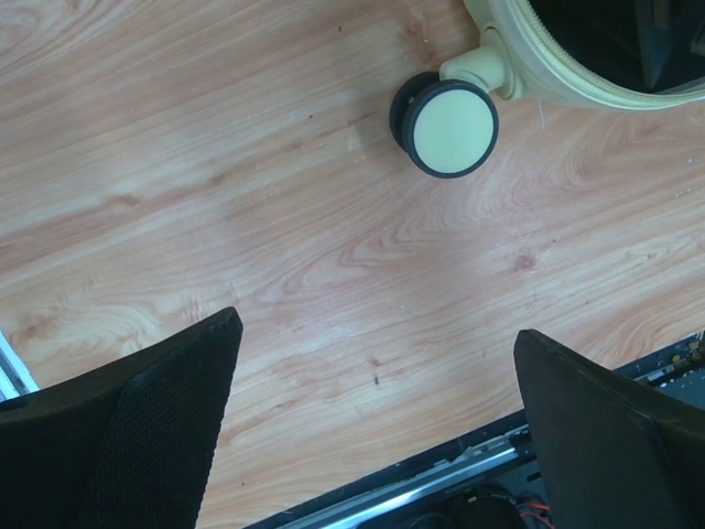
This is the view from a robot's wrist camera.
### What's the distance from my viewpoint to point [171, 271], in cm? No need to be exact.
32

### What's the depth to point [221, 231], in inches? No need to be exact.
12

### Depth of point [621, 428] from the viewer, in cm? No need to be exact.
8

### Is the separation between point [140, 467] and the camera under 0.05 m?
Nope.

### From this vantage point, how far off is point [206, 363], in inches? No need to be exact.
5

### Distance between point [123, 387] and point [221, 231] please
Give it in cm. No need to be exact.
23

